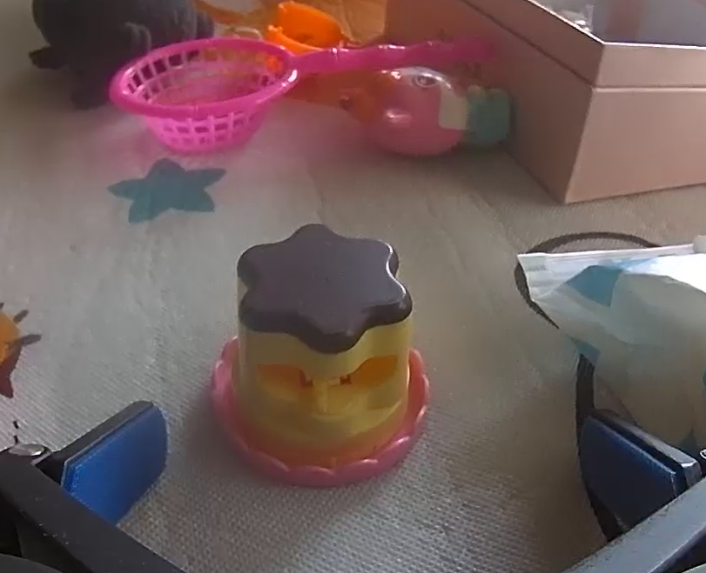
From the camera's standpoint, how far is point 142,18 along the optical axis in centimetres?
27.1

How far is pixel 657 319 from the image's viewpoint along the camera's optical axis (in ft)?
0.479

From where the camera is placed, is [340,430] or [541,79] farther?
[541,79]

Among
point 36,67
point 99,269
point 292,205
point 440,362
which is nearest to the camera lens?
point 440,362

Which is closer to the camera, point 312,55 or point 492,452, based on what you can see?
point 492,452

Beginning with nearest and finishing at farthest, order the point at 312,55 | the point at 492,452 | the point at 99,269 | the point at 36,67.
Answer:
the point at 492,452
the point at 99,269
the point at 312,55
the point at 36,67

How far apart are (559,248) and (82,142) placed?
20.7 cm

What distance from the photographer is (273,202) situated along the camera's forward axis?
0.241 metres

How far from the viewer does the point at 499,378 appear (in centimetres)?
17.9

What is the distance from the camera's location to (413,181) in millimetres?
256

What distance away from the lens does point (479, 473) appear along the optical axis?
15.4cm

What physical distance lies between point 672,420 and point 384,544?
0.246 feet

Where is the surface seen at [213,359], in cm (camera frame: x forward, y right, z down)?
(17.9, -3.9, 2.1)

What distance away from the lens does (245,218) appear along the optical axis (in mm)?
232

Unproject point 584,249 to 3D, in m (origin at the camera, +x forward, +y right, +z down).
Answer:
(0.230, 0.085, -0.013)

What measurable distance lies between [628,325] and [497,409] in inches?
1.63

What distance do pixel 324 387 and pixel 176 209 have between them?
0.399 ft

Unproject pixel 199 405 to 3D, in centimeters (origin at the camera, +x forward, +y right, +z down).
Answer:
(16.6, -4.0, 3.1)

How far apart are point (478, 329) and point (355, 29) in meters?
0.263

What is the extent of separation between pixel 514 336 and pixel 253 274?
0.088 metres

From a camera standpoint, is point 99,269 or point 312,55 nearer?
point 99,269

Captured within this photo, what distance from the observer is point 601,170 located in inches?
9.53

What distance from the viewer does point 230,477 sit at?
5.91 inches
